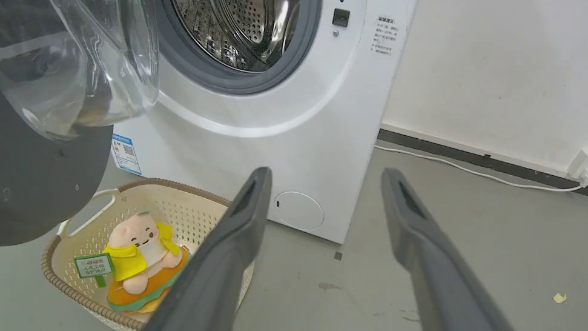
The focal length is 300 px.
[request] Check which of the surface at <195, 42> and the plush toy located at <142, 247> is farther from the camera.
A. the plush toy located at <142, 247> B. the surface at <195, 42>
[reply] B
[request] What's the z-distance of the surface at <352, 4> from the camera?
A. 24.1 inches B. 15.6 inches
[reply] B
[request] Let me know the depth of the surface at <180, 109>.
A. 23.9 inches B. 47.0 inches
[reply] A
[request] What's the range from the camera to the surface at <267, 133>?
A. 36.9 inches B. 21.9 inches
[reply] B
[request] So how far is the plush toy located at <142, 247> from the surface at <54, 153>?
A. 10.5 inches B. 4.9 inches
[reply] A
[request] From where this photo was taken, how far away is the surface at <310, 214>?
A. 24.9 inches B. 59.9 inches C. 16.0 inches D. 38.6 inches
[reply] A
